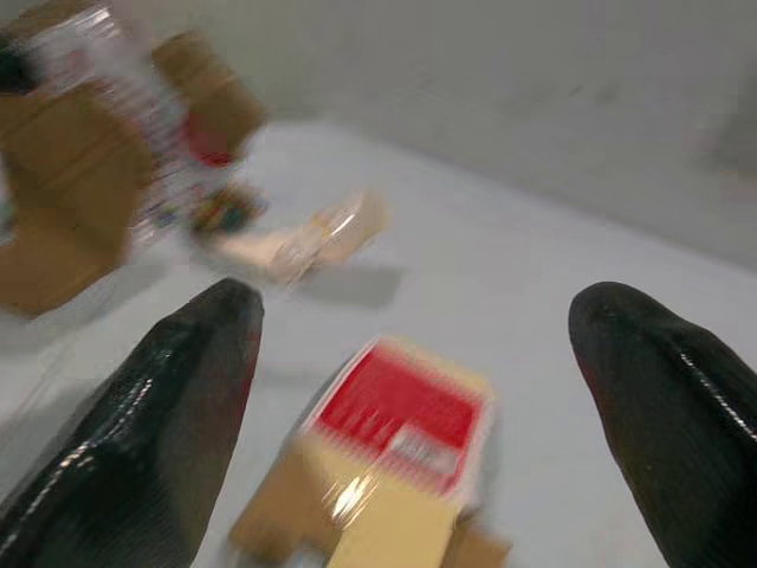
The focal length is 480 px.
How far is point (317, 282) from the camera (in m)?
0.402
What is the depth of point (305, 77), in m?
0.923
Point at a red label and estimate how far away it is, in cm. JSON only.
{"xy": [393, 411], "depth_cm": 26.2}
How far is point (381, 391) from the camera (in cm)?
27.3
